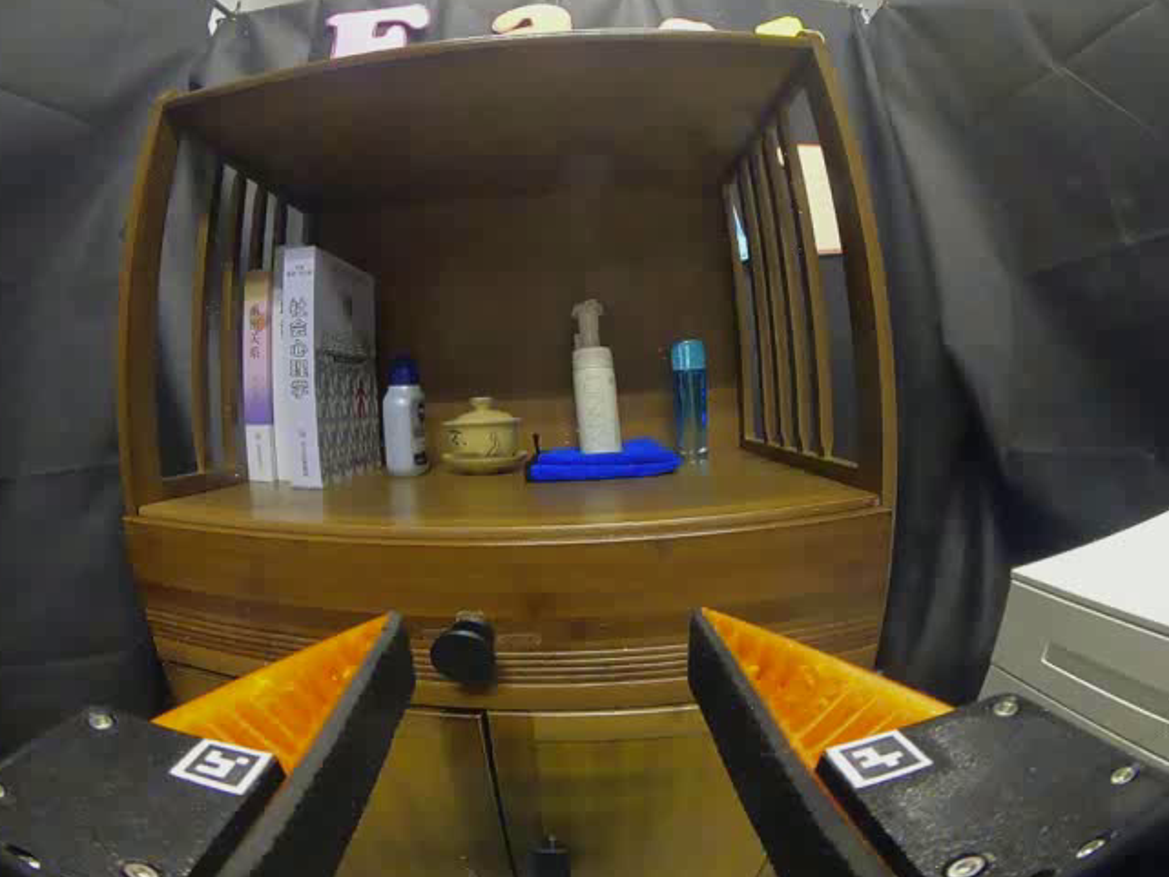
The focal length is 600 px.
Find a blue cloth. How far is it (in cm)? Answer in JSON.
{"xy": [644, 460], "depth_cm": 59.6}
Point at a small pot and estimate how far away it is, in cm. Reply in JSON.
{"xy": [482, 433], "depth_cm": 68.9}
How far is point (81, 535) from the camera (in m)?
0.770
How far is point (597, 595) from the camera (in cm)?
34.4
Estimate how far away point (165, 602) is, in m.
0.359
